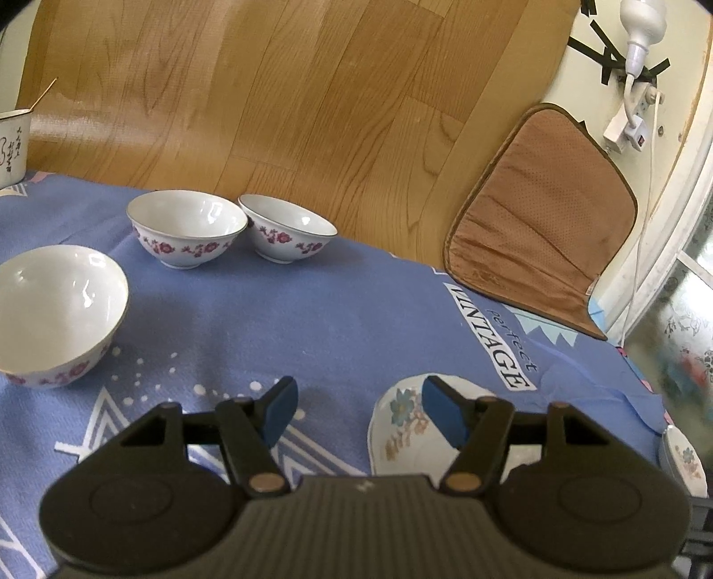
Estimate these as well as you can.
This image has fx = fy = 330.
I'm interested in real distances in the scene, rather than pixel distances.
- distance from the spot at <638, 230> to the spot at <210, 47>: 830 millimetres
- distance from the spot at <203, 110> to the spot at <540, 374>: 477 millimetres
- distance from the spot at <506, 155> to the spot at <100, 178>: 532 millimetres
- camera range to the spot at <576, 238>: 483 millimetres
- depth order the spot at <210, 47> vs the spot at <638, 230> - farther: The spot at <638, 230>
